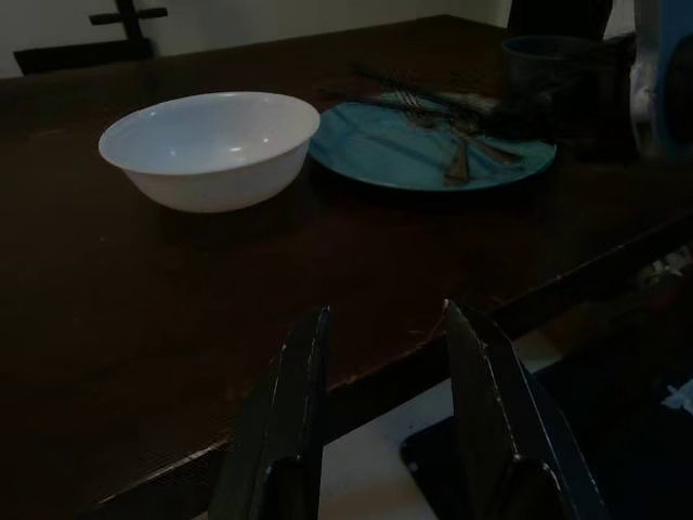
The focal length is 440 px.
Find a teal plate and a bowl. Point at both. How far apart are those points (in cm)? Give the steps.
Teal plate: pixel (366, 143), depth: about 38.7 cm
Bowl: pixel (208, 152), depth: about 35.8 cm
Offset across the image: about 13.0 cm
Depth offset = 38.7 - 35.8 = 2.9 cm
Total distance = sqrt(offset across the image^2 + depth offset^2) = sqrt(13.0^2 + 2.9^2) = 13.3 cm
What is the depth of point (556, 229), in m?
0.283
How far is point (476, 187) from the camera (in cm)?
30.0
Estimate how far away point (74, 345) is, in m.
0.218
